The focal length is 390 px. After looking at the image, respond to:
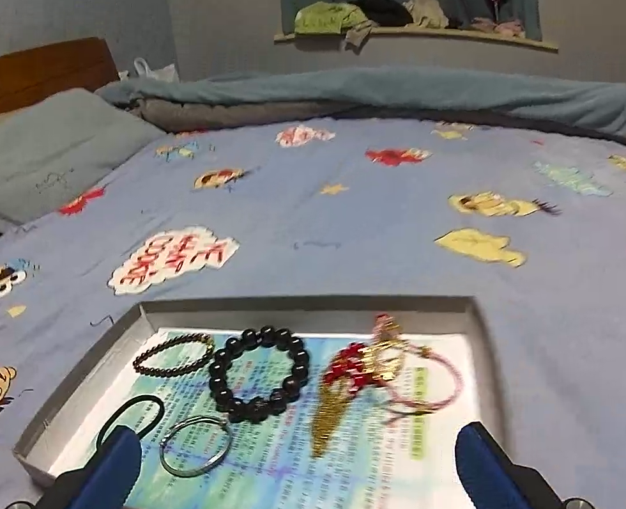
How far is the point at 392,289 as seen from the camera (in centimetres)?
35.0

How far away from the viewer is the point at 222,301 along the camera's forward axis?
31.7 centimetres

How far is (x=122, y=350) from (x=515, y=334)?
12.97 inches

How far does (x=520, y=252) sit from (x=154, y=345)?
0.38m

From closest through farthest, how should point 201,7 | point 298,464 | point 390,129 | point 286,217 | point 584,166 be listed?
point 298,464 < point 286,217 < point 584,166 < point 390,129 < point 201,7

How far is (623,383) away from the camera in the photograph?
0.21 meters

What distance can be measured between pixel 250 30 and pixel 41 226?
1.94 meters

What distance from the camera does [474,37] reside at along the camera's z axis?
71.85 inches

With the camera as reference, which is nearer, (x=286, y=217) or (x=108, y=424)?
(x=108, y=424)

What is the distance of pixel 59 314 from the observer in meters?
0.38

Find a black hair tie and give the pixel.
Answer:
(137,405)

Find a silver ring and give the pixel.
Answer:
(191, 473)

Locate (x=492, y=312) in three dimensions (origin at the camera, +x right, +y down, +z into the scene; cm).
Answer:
(15.1, 4.4, 30.4)

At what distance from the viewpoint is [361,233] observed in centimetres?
45.7

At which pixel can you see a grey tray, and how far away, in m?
(312, 304), 0.300 m

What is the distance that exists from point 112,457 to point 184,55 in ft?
8.61

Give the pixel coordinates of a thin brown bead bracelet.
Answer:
[171,369]

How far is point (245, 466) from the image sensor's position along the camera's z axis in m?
0.20

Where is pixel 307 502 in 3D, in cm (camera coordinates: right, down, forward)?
(-0.2, 12.9, 17.7)

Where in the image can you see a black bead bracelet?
(258, 411)

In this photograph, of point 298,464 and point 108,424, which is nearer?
point 298,464

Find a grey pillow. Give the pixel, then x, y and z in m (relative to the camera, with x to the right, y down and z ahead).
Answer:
(31, 165), at (-0.679, -0.252, 0.772)

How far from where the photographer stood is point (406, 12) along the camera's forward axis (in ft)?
6.46
